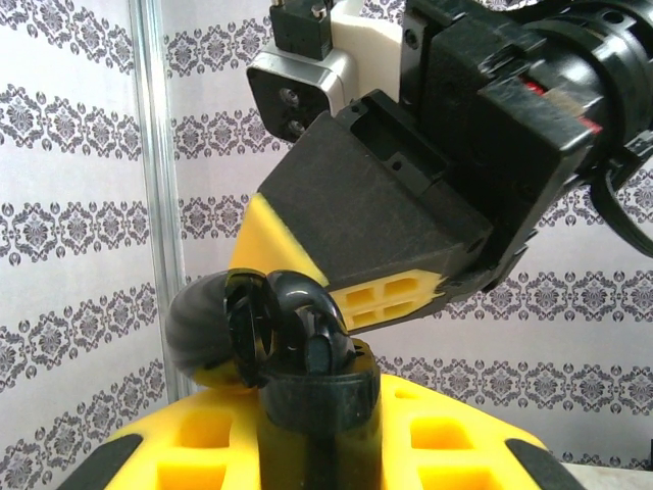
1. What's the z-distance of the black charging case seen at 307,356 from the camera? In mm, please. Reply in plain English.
Its depth is about 65 millimetres.
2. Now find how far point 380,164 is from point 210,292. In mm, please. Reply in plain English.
It comes to 63 millimetres.
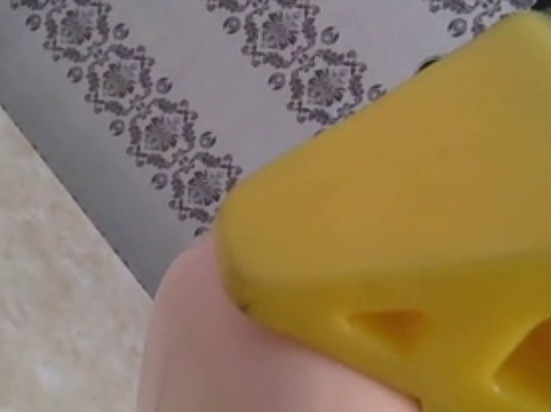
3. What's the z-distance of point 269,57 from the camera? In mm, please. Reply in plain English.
Its depth is about 652 millimetres.
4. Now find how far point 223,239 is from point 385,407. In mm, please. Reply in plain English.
It comes to 20 millimetres.
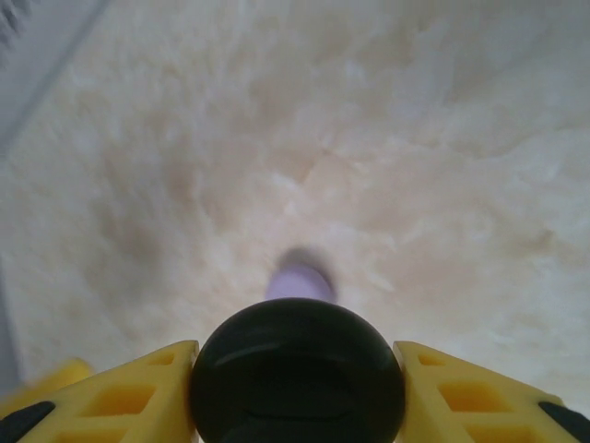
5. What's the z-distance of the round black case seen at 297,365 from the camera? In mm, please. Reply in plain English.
Its depth is about 74 millimetres.
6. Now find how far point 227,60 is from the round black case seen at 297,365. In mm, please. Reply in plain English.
It comes to 265 millimetres.
